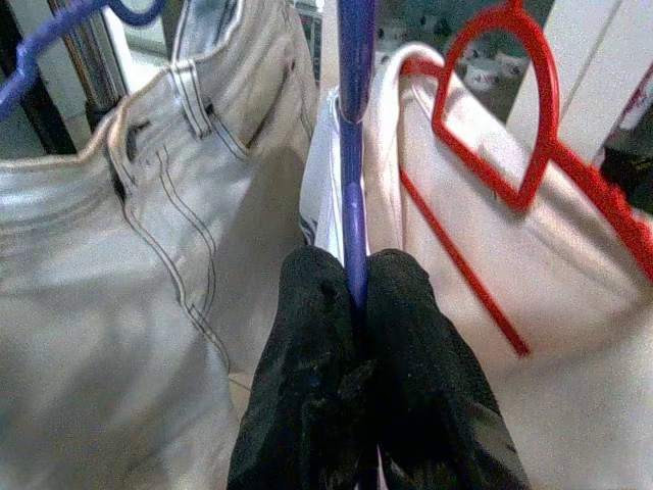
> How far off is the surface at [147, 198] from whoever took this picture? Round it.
22 centimetres
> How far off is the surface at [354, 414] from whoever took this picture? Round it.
6 centimetres
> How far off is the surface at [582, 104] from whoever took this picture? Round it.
51 centimetres
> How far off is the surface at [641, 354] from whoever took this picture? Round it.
11 centimetres
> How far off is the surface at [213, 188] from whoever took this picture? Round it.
27 centimetres
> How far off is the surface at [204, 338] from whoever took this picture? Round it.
30 centimetres
